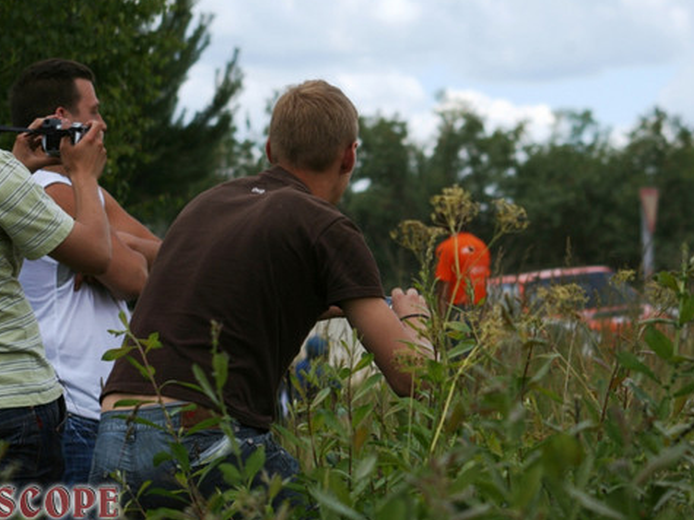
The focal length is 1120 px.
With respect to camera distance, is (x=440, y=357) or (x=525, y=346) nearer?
(x=525, y=346)

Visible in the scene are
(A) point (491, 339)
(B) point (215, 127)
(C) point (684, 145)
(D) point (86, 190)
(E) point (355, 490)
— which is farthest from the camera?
(C) point (684, 145)

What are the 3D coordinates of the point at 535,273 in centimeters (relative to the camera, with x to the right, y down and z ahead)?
(85, 6, 504)

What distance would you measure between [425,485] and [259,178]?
5.49 ft

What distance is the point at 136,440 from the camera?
243cm

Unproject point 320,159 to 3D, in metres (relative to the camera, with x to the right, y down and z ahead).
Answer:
(-0.07, -0.25, 2.84)

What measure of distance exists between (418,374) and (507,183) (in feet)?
193

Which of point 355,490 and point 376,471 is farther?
point 376,471

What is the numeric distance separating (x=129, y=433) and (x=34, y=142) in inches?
66.1

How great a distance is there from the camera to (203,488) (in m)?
2.33

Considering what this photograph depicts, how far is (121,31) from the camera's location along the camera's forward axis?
10.0 metres

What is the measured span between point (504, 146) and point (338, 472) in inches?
2357

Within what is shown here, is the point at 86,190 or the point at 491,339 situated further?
the point at 86,190

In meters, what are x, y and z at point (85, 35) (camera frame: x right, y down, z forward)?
(-2.24, -1.92, 9.58)

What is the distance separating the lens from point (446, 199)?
2.44 meters

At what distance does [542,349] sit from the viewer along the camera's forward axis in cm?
344

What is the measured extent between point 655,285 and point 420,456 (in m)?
0.57

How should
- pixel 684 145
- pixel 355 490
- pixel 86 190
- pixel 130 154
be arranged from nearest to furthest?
pixel 355 490 → pixel 86 190 → pixel 130 154 → pixel 684 145

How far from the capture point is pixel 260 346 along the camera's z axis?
252cm

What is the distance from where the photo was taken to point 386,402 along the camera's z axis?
280 centimetres

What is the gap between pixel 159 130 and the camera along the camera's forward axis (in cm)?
1862

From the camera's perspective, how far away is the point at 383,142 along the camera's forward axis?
192 feet

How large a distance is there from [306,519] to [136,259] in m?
1.55
